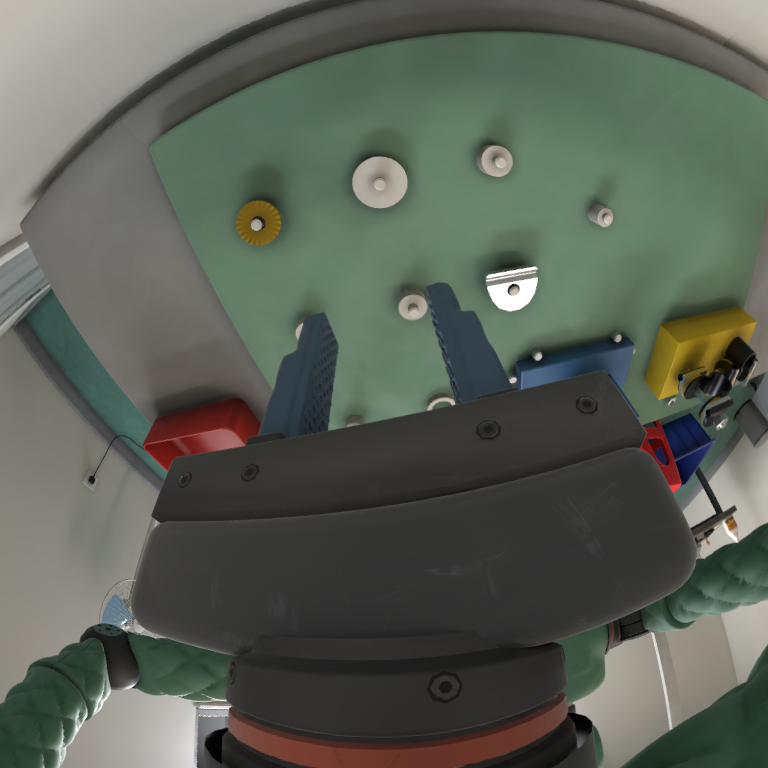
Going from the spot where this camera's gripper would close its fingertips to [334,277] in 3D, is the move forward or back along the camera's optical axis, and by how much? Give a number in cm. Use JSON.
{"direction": "forward", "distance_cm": 5.0}

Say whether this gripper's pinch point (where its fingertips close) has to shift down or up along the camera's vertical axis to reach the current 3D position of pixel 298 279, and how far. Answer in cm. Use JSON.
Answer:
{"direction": "up", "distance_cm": 3.5}

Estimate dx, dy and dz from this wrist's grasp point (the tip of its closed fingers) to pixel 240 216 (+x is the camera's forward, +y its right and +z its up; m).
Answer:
(0.007, -0.078, 0.062)

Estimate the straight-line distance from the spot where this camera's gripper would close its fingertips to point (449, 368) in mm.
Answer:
60

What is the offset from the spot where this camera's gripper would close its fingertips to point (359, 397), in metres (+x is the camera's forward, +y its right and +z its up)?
(0.118, -0.018, -0.042)

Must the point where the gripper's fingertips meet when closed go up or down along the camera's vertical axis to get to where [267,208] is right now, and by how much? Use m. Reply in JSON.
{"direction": "up", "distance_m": 0.064}

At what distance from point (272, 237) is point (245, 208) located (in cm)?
2.3

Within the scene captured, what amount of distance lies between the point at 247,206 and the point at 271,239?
24 millimetres

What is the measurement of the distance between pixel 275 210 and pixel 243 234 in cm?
2.4

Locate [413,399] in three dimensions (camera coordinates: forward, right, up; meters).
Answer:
(0.271, 0.024, -0.013)

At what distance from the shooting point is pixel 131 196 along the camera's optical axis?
15.7cm

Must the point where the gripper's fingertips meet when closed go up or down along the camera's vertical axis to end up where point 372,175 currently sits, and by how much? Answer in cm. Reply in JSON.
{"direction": "up", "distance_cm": 7.8}

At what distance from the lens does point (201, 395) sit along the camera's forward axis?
0.920ft

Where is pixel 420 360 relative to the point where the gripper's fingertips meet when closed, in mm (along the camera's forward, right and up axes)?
(95, 29, -13)

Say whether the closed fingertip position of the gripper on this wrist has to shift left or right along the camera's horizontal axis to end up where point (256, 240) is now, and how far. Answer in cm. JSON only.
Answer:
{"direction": "left", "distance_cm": 7.0}

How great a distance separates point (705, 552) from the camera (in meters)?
2.252

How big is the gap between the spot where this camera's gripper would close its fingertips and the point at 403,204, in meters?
0.075

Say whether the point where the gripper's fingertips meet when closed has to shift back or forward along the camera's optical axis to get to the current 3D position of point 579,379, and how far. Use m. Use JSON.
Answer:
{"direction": "back", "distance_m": 0.088}

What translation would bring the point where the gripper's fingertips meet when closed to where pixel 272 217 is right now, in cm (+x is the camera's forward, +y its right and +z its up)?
(0.9, -5.9, 6.0)

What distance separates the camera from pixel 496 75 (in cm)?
11.6
